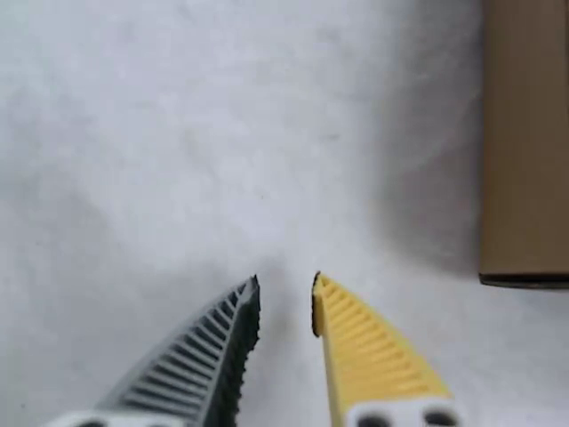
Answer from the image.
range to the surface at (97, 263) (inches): 6.2
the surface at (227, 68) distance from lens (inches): 6.6
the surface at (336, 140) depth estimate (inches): 6.3
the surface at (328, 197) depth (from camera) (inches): 6.1
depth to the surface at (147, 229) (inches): 6.3
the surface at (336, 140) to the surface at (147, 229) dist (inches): 3.3
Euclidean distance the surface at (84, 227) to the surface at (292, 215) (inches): 3.3
